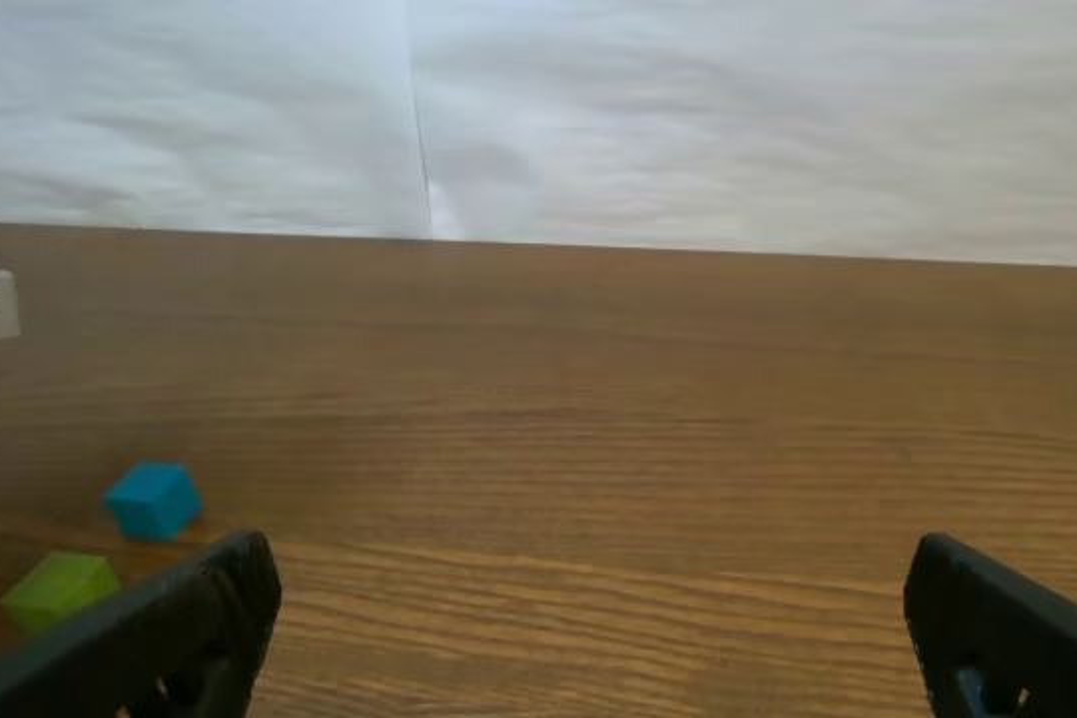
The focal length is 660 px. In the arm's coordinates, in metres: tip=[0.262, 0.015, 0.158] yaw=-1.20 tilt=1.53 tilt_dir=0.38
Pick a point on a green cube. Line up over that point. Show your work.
Green cube: pixel (60, 585)
Spot straight below the gripper: below the image
Gap right in the image ≈ -0.222 m
Gap up in the image ≈ 0.110 m
Image right, in the arm's axes = (cos(yaw), sin(yaw)) = (cos(-1.20), sin(-1.20)) = (0.362, -0.932)
Image up, in the arm's axes = (-sin(yaw), cos(yaw)) = (0.932, 0.362)
Move = gap right * image right + gap up * image up = -0.222 * (0.362, -0.932) + 0.110 * (0.932, 0.362) = (0.022, 0.247) m
New position = tip + move = (0.262, 0.015) + (0.022, 0.247) = (0.284, 0.262) m
Distance to move = sqrt(0.022^2 + 0.247^2) = 0.248 m
Lined up to begin with (within 0.02 m)? 0.248 >= 0.02, so no
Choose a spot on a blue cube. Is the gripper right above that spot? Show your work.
Blue cube: pixel (150, 501)
Spot straight below the gripper: below the image
Gap right in the image ≈ -0.218 m
Gap up in the image ≈ 0.163 m
Image right, in the arm's axes = (cos(yaw), sin(yaw)) = (cos(-1.20), sin(-1.20)) = (0.362, -0.932)
Image up, in the arm's axes = (-sin(yaw), cos(yaw)) = (0.932, 0.362)
Move = gap right * image right + gap up * image up = -0.218 * (0.362, -0.932) + 0.163 * (0.932, 0.362) = (0.073, 0.262) m
New position = tip + move = (0.262, 0.015) + (0.073, 0.262) = (0.335, 0.277) m
Distance to move = sqrt(0.073^2 + 0.262^2) = 0.272 m
Lined up (within 0.02 m)? 0.272 >= 0.02, so no
